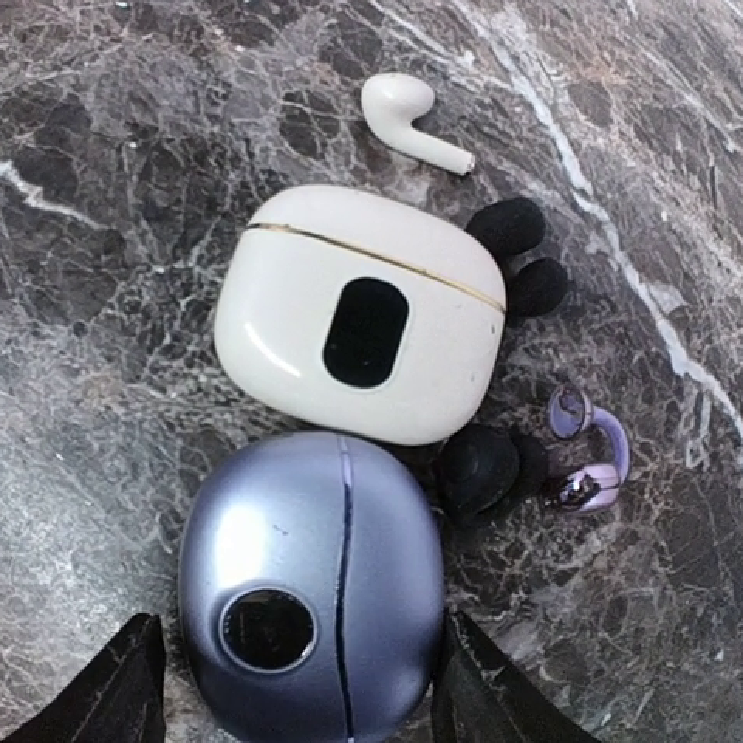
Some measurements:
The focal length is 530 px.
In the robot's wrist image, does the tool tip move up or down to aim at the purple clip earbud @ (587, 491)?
up
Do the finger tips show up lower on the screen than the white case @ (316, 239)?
yes
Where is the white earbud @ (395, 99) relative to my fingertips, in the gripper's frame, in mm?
right: 21, up: 96 and forward: 61
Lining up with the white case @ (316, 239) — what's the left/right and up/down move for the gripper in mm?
right: 3 and up: 69
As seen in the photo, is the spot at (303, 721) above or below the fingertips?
below
